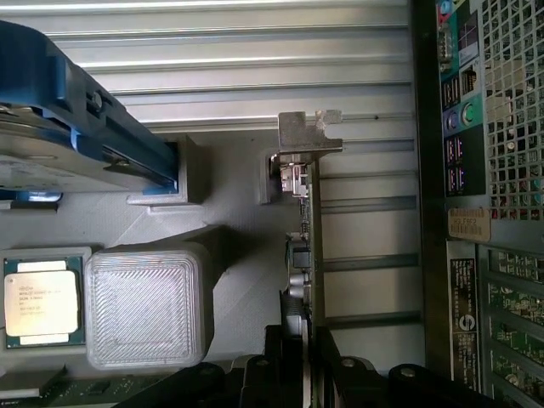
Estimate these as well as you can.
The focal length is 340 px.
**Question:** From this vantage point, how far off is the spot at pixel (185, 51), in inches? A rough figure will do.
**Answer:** Approximately 9 inches.

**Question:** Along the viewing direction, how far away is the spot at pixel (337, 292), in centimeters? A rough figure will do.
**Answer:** Estimated at 23 centimeters.

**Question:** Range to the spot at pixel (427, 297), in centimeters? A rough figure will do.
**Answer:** I'd estimate 21 centimeters.

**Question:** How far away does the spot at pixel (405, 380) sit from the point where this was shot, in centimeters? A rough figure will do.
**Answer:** I'd say 9 centimeters.

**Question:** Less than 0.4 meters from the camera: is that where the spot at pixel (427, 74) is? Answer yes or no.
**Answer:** yes

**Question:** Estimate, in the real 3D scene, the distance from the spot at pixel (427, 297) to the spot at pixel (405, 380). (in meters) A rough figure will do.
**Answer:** Looks like 0.13 meters.

